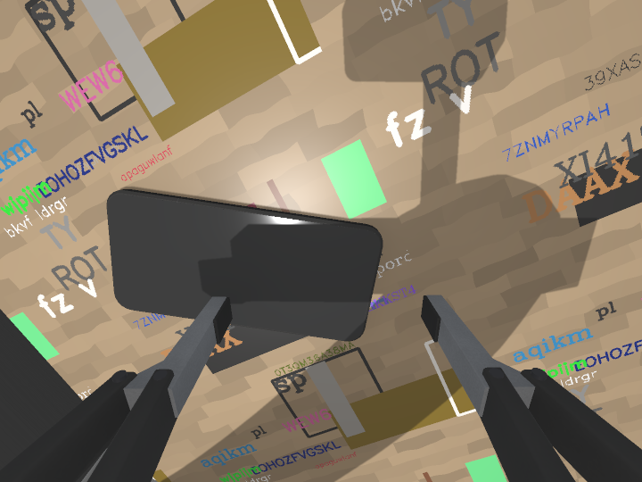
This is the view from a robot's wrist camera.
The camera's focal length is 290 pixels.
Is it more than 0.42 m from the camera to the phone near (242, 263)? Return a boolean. False
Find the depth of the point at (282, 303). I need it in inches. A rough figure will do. 7 in
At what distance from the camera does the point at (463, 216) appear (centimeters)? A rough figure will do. 16 cm
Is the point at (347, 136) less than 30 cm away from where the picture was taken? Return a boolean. True
